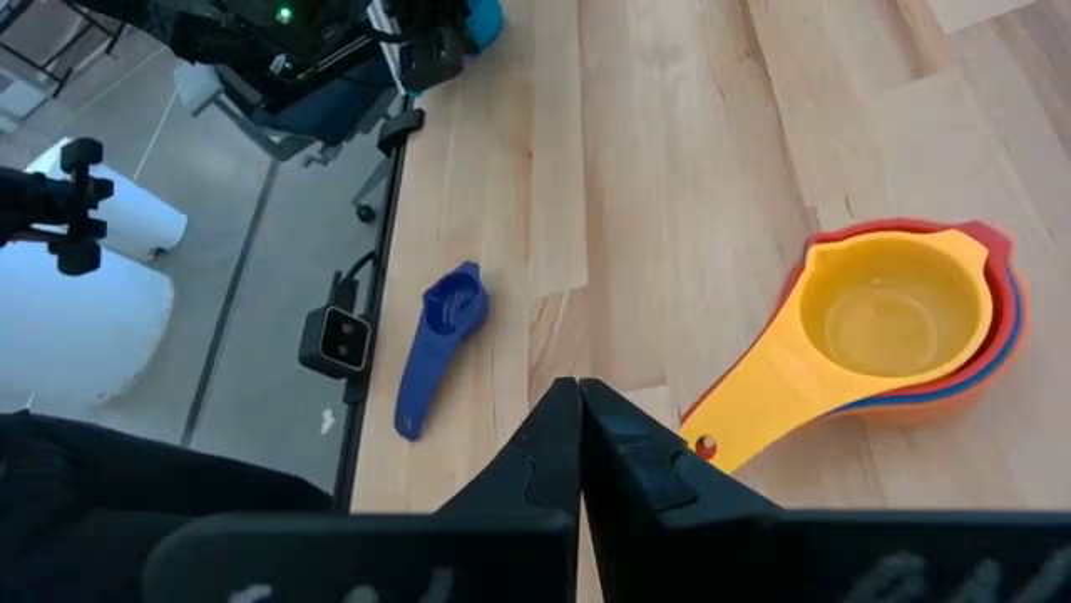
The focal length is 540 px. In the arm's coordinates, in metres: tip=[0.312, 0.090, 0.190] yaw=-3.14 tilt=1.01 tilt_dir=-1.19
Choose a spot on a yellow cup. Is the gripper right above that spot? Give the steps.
Yellow cup: at (879, 325)
Going straight down, the gripper lands at: (765, 532)
Gap right in the image ≈ 0.069 m
Gap up in the image ≈ 0.071 m
Image right, in the arm's axes = (cos(yaw), sin(yaw)) = (cos(-3.14), sin(-3.14)) = (-1.000, -0.002)
Image up, in the arm's axes = (-sin(yaw), cos(yaw)) = (0.002, -1.000)
Move = gap right × image right + gap up × image up = 0.069 × (-1.000, -0.002) + 0.071 × (0.002, -1.000) = (-0.069, -0.071) m
New position = tip + move = (0.312, 0.090) + (-0.069, -0.071) = (0.243, 0.019) m
Distance to move = √((-0.069)² + (-0.071)²) = 0.099 m
Lined up (within 0.02 m)? 0.099 ≥ 0.02, so no
